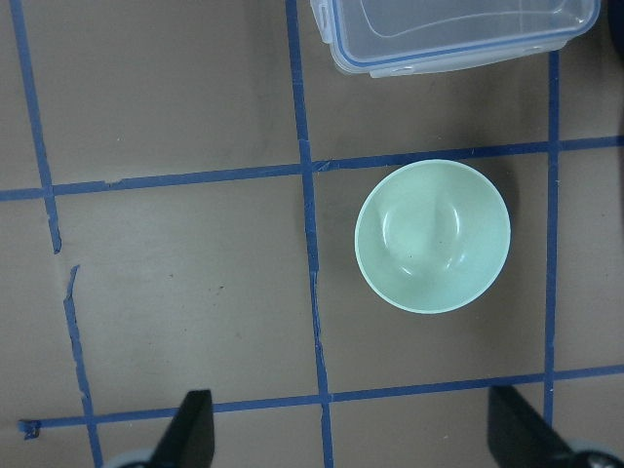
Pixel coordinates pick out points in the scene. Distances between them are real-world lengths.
Between the point at (59,246) and the point at (270,362), what's the distance?
=> 23.5 centimeters.
What distance is the point at (94,136) from the camera at?
=> 41.8 centimeters.
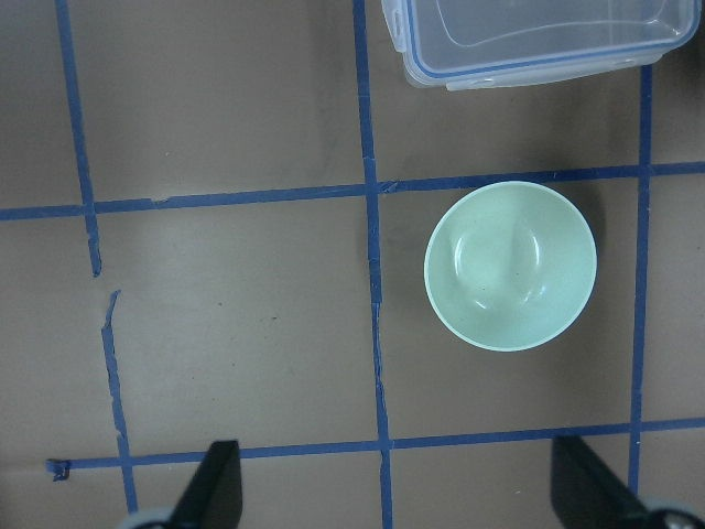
Between the point at (336,320) and the point at (219,193), what's the distance?
=> 15.1 centimeters.
What distance is the point at (331,452) from the camera at?
=> 48.4 centimeters.
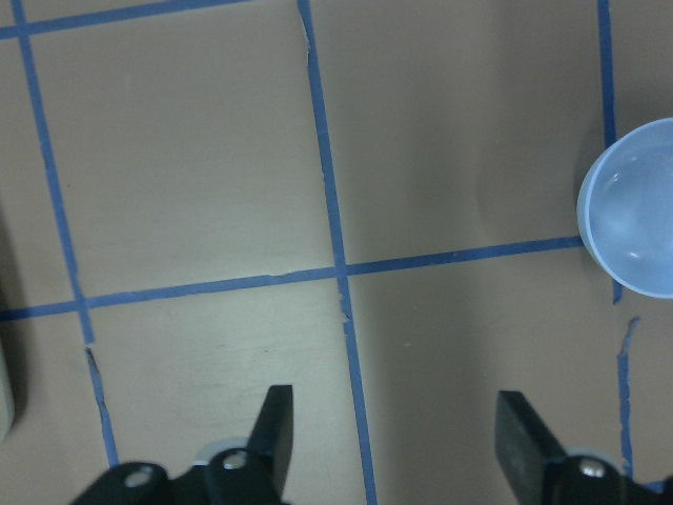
Between the point at (620,445) and the point at (357,265), what's the distance?
=> 29.5 centimeters.
What distance is the point at (643,229) from the camera at?
=> 41.7 centimeters.
